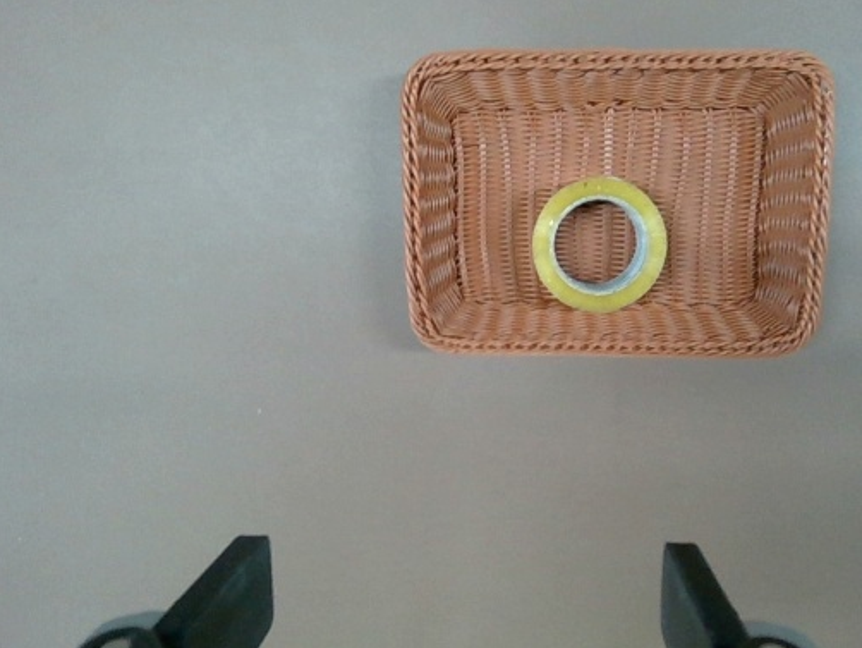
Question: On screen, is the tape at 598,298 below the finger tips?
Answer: No

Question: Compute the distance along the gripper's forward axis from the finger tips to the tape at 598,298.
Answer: 16.9 inches

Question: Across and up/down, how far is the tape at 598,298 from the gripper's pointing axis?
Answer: Right 3.4 inches, up 2.0 inches

